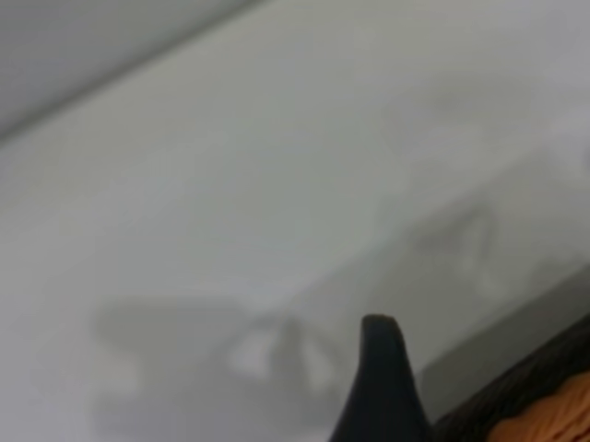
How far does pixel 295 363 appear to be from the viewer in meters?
0.391

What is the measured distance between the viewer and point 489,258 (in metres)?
0.420

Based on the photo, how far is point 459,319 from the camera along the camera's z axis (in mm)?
407

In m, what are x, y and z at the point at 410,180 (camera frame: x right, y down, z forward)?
(0.082, -0.036, 0.422)

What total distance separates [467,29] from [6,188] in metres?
0.361

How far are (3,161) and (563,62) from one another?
0.427 metres

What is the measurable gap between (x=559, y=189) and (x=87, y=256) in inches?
13.77

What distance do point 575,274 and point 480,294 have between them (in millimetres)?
77

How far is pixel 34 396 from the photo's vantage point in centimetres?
36.2

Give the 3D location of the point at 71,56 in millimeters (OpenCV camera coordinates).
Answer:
(-157, -117, 390)

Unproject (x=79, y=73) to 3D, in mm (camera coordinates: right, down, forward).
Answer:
(-156, -109, 401)

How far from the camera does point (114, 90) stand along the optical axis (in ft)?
1.343

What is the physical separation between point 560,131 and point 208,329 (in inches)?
12.14

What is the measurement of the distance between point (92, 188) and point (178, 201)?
5.8 centimetres

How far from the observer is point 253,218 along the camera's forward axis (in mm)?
402

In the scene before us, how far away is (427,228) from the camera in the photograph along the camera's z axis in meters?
0.417

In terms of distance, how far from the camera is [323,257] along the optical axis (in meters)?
0.404

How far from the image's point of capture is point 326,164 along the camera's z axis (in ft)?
1.366
